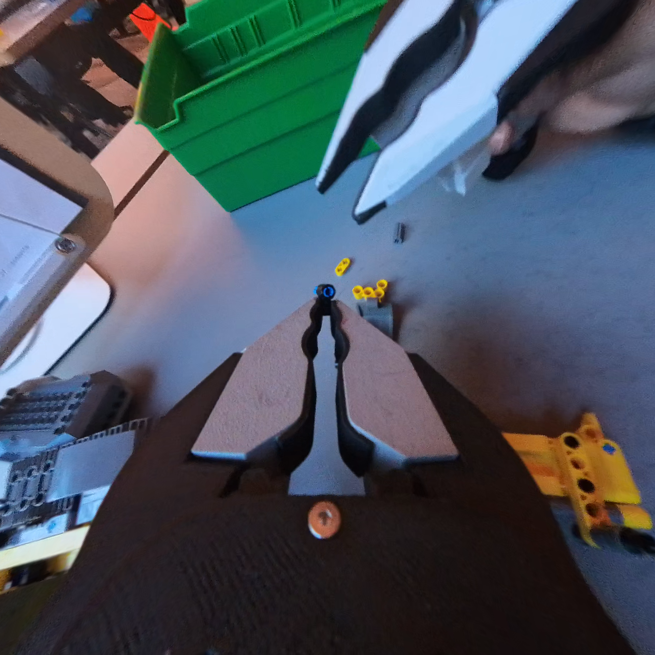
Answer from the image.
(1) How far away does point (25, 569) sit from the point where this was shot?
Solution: Around 133 millimetres.
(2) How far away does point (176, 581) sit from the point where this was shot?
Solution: Around 43 millimetres.
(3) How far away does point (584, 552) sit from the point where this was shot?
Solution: Around 122 millimetres.
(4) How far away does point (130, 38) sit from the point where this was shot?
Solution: Around 3089 millimetres.
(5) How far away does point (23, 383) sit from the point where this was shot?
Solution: Around 222 millimetres.
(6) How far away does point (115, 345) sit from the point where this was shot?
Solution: Around 260 millimetres.
